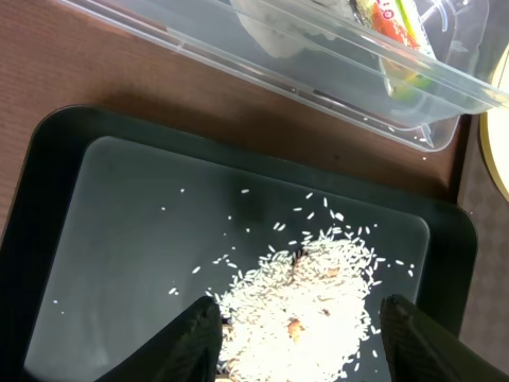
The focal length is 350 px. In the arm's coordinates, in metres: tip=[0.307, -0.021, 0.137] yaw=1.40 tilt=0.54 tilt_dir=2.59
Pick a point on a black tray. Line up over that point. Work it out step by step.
Black tray: at (109, 238)
Spot straight below the gripper: (249, 250)
Error right in the image ≈ -0.089 m
Error up in the image ≈ 0.009 m
Image right, in the arm's axes = (cos(yaw), sin(yaw)) = (cos(1.40), sin(1.40)) = (0.170, 0.985)
Image up, in the arm's axes = (-sin(yaw), cos(yaw)) = (-0.985, 0.170)
Move = error right × image right + error up × image up = -0.089 × (0.170, 0.985) + 0.009 × (-0.985, 0.170) = (-0.024, -0.086) m
Goal = tip + move = (0.307, -0.021) + (-0.024, -0.086) = (0.283, -0.107) m
Length of the move = √((-0.024)² + (-0.086)²) = 0.089 m
Lined up before moving (within 0.02 m)? 0.089 ≥ 0.02, so no
